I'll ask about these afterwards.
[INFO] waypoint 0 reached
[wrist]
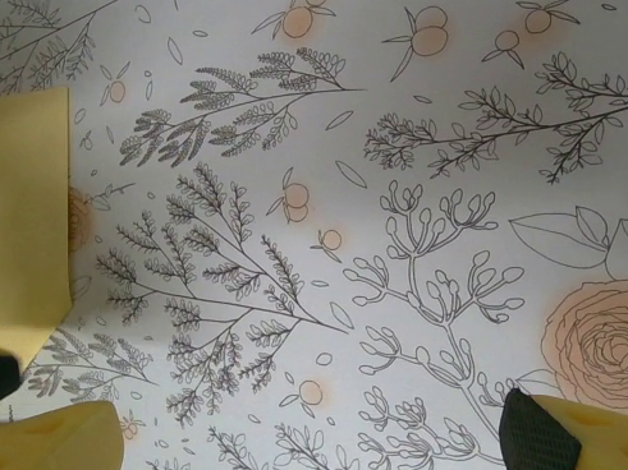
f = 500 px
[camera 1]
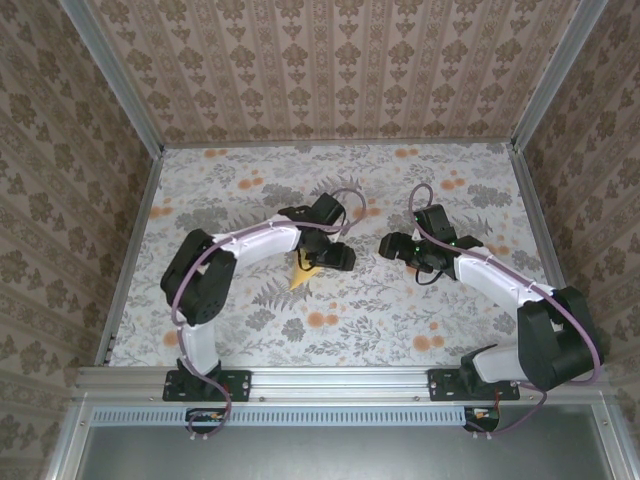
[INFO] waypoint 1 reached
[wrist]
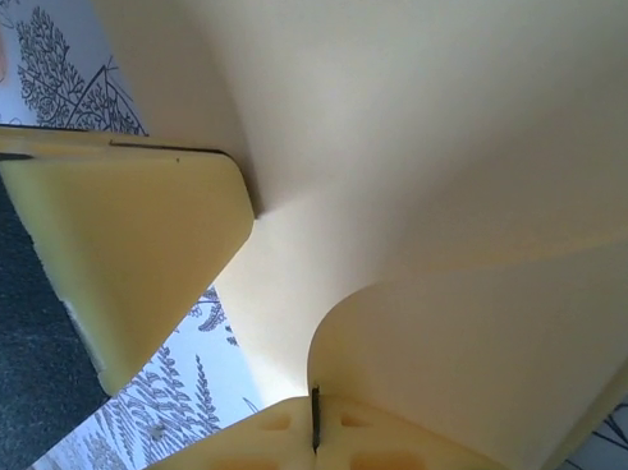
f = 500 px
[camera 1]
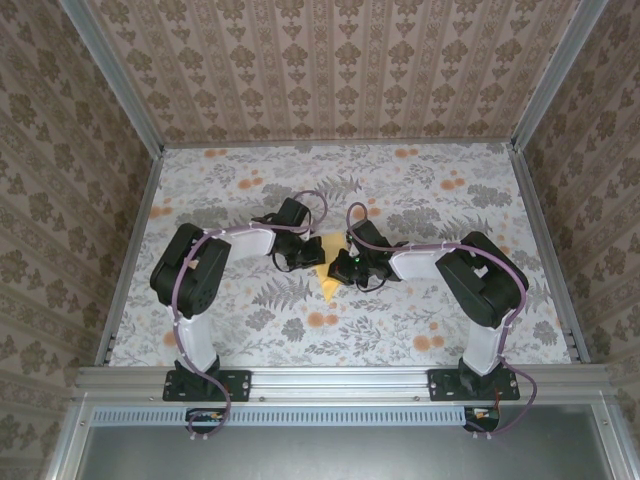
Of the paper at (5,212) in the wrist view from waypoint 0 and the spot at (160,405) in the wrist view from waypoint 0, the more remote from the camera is the paper at (5,212) in the wrist view from waypoint 0.
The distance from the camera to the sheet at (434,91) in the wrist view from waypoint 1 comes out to 6.3cm.
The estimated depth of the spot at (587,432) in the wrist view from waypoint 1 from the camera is 6.5cm.
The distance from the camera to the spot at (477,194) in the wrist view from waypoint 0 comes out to 14.8cm.
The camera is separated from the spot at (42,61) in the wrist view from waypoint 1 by 13.9cm.
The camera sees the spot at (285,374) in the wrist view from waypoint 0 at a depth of 18.1cm.
